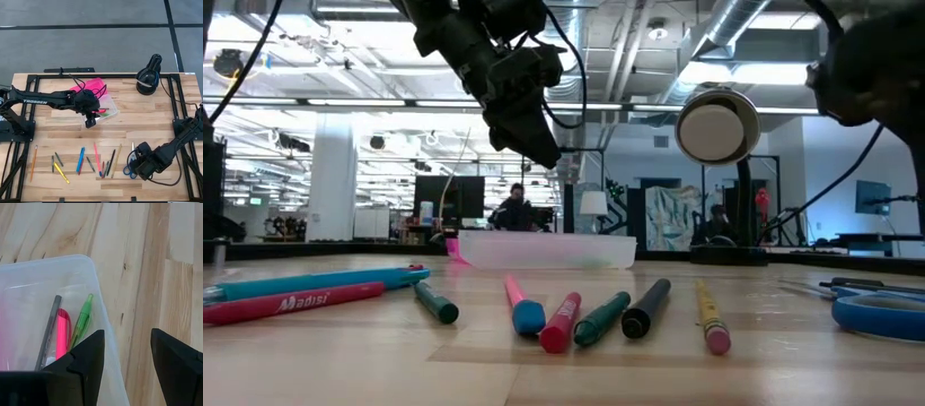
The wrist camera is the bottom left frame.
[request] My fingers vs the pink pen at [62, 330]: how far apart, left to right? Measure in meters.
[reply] 0.069 m left
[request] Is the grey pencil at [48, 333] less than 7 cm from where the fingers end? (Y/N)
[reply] N
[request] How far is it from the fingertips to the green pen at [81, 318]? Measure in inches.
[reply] 4.9 in
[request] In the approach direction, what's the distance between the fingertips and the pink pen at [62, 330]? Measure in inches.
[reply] 3.7 in
